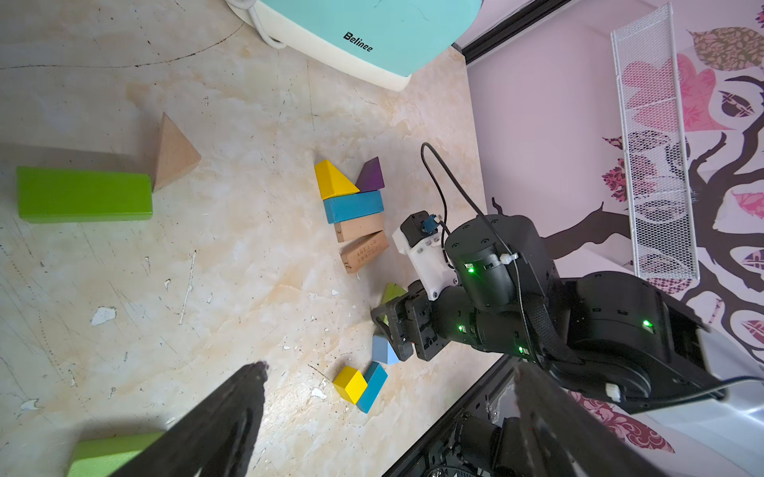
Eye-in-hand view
- the green bar seen at column 70, row 196 side relative to gripper (left/right): Left.
- TCP to the green bar seen at column 70, row 196 along tool axis: 98mm.
